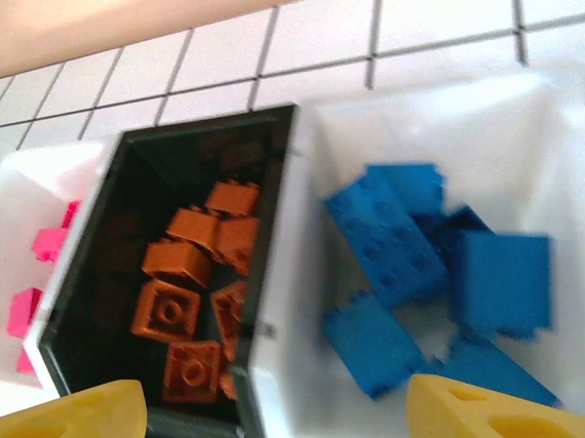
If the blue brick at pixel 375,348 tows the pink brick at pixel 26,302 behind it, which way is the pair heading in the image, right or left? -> Right.
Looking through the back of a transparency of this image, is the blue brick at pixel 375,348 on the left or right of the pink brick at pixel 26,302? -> Left.
